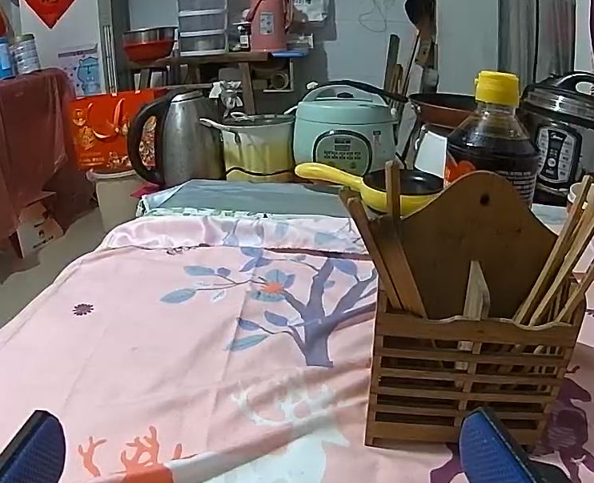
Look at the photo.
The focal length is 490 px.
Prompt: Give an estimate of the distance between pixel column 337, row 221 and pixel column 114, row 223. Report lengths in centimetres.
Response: 163.7 cm

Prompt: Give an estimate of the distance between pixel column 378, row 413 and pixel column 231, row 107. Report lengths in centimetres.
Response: 195.5 cm

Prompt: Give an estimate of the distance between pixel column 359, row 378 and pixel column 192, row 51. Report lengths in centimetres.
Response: 206.0 cm

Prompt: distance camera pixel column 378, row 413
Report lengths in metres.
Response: 0.346 m

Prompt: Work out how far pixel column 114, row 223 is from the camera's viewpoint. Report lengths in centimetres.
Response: 211.3 cm

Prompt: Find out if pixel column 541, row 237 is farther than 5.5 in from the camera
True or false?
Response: true

